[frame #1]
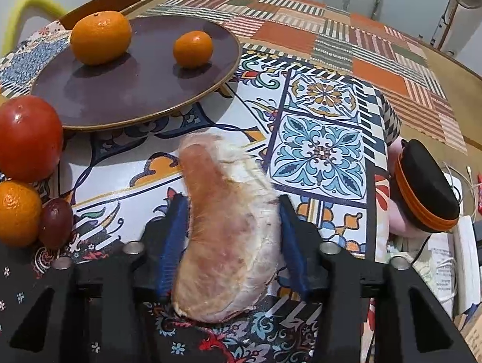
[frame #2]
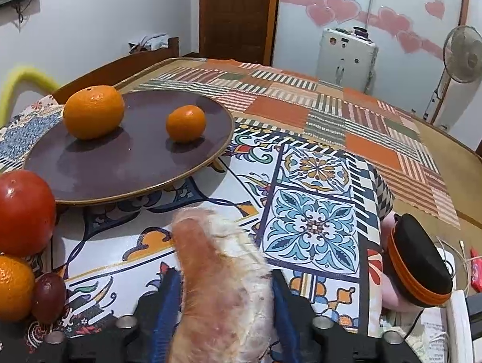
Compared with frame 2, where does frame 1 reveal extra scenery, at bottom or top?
bottom
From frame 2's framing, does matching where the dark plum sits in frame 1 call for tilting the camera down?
yes
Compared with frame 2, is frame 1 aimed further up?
no
